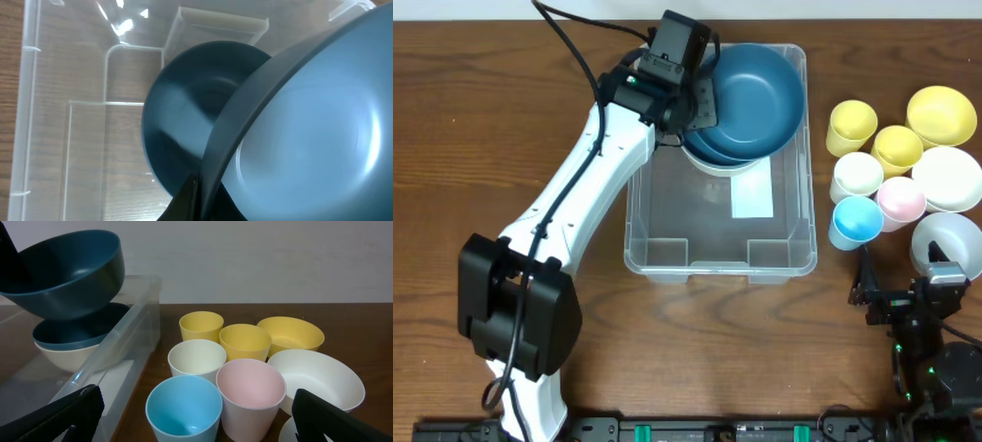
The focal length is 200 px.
Could you work out how far sideways the hand needs to shift to line up with the cream-white bowl seen at (58, 357) (centimetres)?
21cm to the left
After a 8cm push forward along its pointing axis, is the end effector still shy of the cream-white bowl seen at (58, 357)? Write 1 for yes and 0 for no.
1
